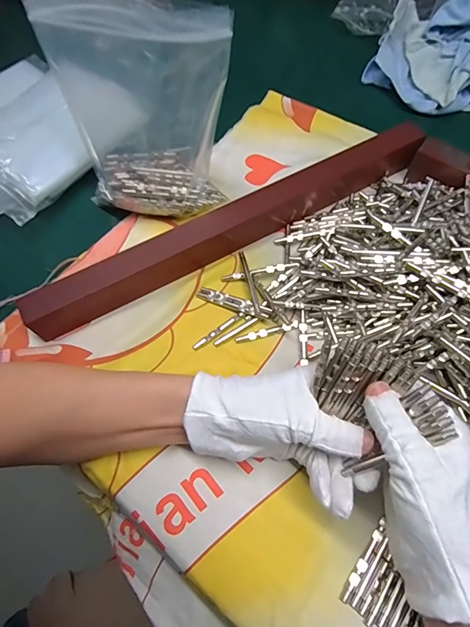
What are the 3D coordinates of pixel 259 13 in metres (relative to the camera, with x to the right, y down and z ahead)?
(0.038, -0.468, 0.589)

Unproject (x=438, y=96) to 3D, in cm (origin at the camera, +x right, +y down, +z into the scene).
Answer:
(22.5, -24.0, 41.6)

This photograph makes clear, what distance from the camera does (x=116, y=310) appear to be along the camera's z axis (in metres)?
0.333

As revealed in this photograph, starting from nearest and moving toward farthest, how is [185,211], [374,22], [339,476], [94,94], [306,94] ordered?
1. [339,476]
2. [185,211]
3. [94,94]
4. [374,22]
5. [306,94]

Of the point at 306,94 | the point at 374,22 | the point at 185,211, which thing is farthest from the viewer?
the point at 306,94

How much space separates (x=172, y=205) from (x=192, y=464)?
22.9 centimetres

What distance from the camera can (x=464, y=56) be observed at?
0.401 meters

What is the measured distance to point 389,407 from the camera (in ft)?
0.705

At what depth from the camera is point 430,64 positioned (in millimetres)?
432

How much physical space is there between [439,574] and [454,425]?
0.238ft

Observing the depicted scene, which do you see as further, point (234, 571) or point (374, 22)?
point (374, 22)

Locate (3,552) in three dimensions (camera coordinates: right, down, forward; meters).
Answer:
(-0.264, 0.273, 0.431)

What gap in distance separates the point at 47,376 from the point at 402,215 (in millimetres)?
317

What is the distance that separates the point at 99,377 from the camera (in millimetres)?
261

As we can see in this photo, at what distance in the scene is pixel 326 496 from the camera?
21.4 cm

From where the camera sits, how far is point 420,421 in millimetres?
220

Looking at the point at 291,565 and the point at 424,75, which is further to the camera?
the point at 424,75

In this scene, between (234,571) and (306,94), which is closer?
(234,571)

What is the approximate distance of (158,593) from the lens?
32.5cm

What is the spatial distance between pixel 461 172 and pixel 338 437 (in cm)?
27.5

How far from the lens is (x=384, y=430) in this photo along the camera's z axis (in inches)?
8.26

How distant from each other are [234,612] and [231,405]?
130 millimetres

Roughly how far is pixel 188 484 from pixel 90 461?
0.075 m
